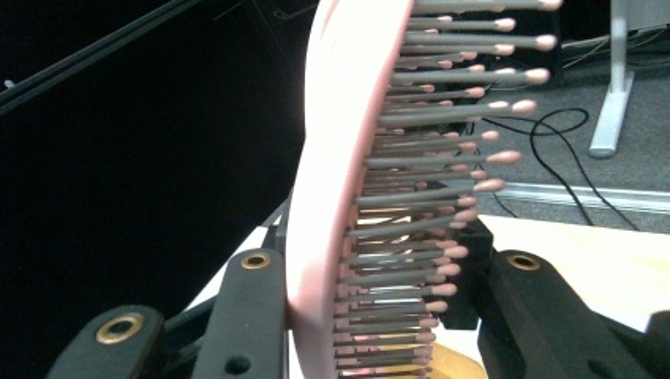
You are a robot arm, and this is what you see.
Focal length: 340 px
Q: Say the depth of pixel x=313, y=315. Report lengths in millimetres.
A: 65 millimetres.
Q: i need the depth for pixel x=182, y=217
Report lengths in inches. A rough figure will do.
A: 42 inches.
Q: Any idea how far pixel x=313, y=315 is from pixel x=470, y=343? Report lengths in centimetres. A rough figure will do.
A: 27 centimetres.
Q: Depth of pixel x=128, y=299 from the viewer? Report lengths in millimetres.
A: 1002 millimetres.
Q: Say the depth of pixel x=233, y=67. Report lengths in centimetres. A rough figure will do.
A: 110 centimetres.
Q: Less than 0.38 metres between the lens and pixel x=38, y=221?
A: No.
